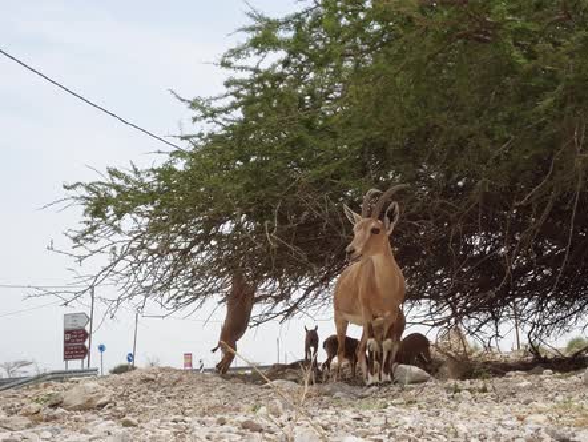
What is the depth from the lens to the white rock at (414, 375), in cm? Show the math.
Opposite edges: (392, 373), (431, 376)
Actual span parallel to the image plane ≈ 33.0 cm
Apparent span = √((431 − 392)² + (376 − 373)²) = 39 px
Focal length ≈ 990 px
Distance from the camera = focal length × actual span / apparent span = 990 × 33.0 / 39 = 837.7 cm
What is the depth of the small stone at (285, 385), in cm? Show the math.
Opposite edges: (267, 383), (299, 387)
Actual span parallel to the image plane ≈ 27.1 cm
Apparent span = √((299 − 267)² + (387 − 383)²) = 32 px
Distance from the camera = focal length × actual span / apparent span = 990 × 27.1 / 32 = 838.4 cm
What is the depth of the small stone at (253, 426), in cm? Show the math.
Opposite edges: (240, 422), (264, 429)
Actual span parallel to the image plane ≈ 12.9 cm
Apparent span = √((264 − 240)² + (429 − 422)²) = 25 px
Distance from the camera = focal length × actual span / apparent span = 990 × 12.9 / 25 = 510.8 cm
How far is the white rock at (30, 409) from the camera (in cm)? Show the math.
Opposite edges: (17, 413), (42, 406)
Actual span parallel to the image plane ≈ 21.7 cm
Apparent span = √((42 − 17)² + (413 − 406)²) = 26 px
Distance from the camera = focal length × actual span / apparent span = 990 × 21.7 / 26 = 826.3 cm
